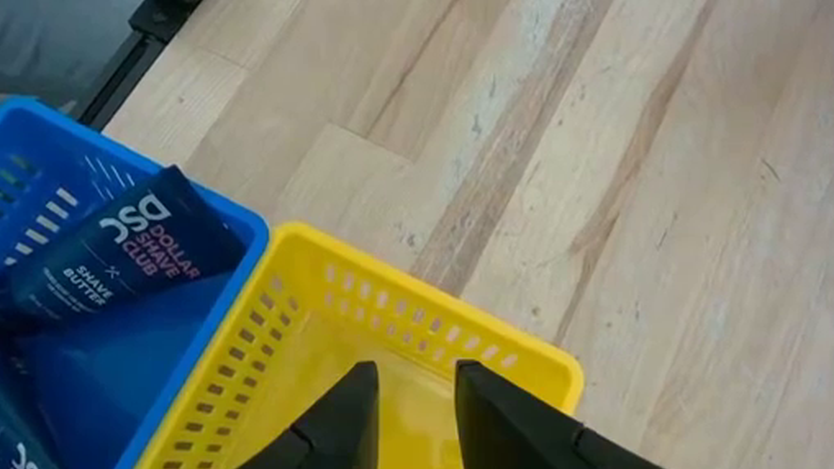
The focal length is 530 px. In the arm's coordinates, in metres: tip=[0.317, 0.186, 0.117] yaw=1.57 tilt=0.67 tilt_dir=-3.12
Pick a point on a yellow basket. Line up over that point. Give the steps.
Yellow basket: at (330, 312)
Where the gripper would land: (394, 423)
Offset right in the image ≈ -0.027 m
Offset up in the image ≈ 0.045 m
Image right, in the arm's axes = (cos(yaw), sin(yaw)) = (cos(1.57), sin(1.57)) = (0.001, 1.000)
Image up, in the arm's axes = (-sin(yaw), cos(yaw)) = (-1.000, 0.001)
Move = offset right · image right + offset up · image up = -0.027 · (0.001, 1.000) + 0.045 · (-1.000, 0.001) = (-0.045, -0.027) m
New position = tip + move = (0.317, 0.186) + (-0.045, -0.027) = (0.272, 0.159) m
Length of the move = √((-0.045)² + (-0.027)²) = 0.052 m
Lined up already (within 0.02 m)? 0.052 ≥ 0.02, so no
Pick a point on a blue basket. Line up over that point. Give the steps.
Blue basket: at (38, 171)
Where the gripper would land: (394, 423)
Offset right in the image ≈ -0.142 m
Offset up in the image ≈ 0.094 m
Image right, in the arm's axes = (cos(yaw), sin(yaw)) = (cos(1.57), sin(1.57)) = (0.001, 1.000)
Image up, in the arm's axes = (-sin(yaw), cos(yaw)) = (-1.000, 0.001)
Move = offset right · image right + offset up · image up = -0.142 · (0.001, 1.000) + 0.094 · (-1.000, 0.001) = (-0.094, -0.142) m
New position = tip + move = (0.317, 0.186) + (-0.094, -0.142) = (0.223, 0.044) m
Length of the move = √((-0.094)² + (-0.142)²) = 0.170 m
Lined up already (within 0.02 m)? 0.170 ≥ 0.02, so no
